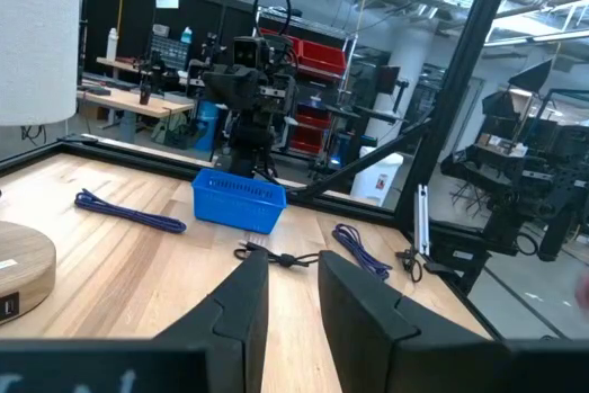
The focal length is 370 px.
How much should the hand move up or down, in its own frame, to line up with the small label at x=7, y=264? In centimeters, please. Down by 10.4 centimeters.
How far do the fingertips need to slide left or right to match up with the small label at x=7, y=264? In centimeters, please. Left by 23.9 centimeters.
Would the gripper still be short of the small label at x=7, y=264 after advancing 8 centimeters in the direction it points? Yes.
